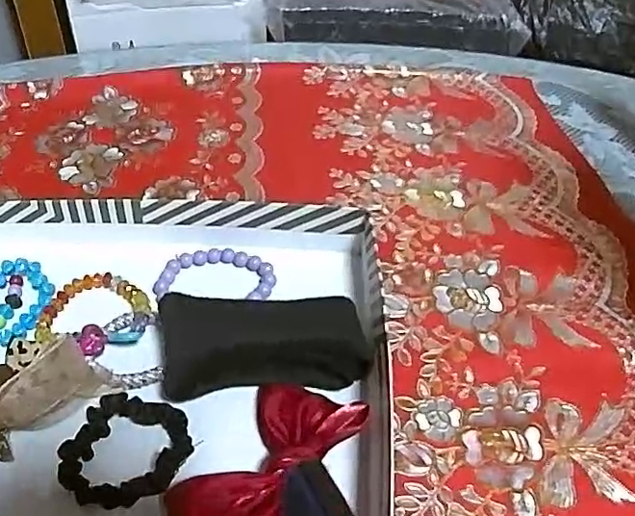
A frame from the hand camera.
Input: distance from the tray @ (x=367, y=277) to the spot at (x=551, y=147)? A rough figure will do.
Output: 27 cm
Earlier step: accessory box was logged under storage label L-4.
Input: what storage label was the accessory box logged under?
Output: It was logged under label L-4.
Input: how far away is the spot at (x=283, y=384) from the camera in this shot
A rough figure will do.
Output: 29 cm
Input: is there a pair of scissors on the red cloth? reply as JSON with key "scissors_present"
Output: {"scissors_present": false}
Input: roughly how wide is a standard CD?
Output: about 12 cm across
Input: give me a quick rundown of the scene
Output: A white-lined box with a striped rim sits on a table, holding beaded bracelets, a black scrunchie, a shiny bow and a black padded item. Under it is a red cloth with gold and silver floral patterns and a scalloped lace-like border. Some white and dark plastic-wrapped things are in the background.
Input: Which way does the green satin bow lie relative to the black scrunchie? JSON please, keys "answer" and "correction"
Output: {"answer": "to the right of the scrunchie", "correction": "the satin bow is red, not green"}
Input: Which one is closer to the lens, the spot at (x=87, y=300) or the spot at (x=260, y=59), in this image?
Output: the spot at (x=87, y=300)
Input: Is the tray @ (x=367, y=277) nearer the camera than the spot at (x=585, y=121), or is it the reverse?
Output: the tray @ (x=367, y=277)
